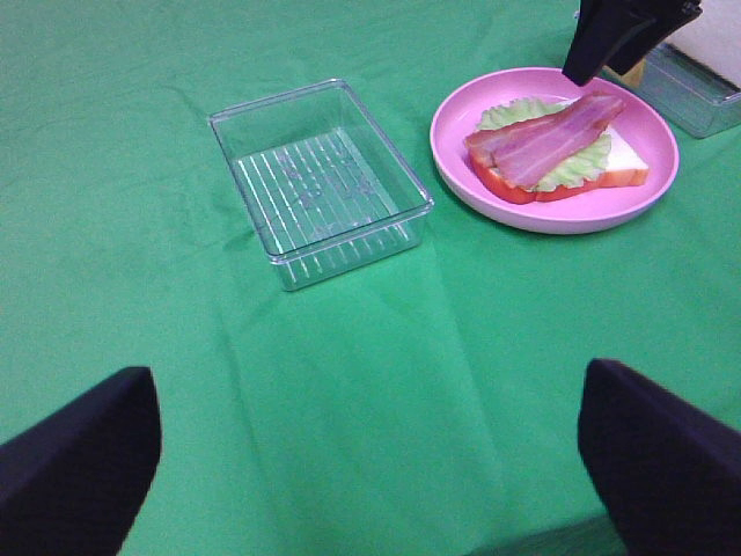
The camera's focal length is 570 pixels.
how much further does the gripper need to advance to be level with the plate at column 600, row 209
Around 356 millimetres to go.
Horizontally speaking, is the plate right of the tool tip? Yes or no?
Yes.
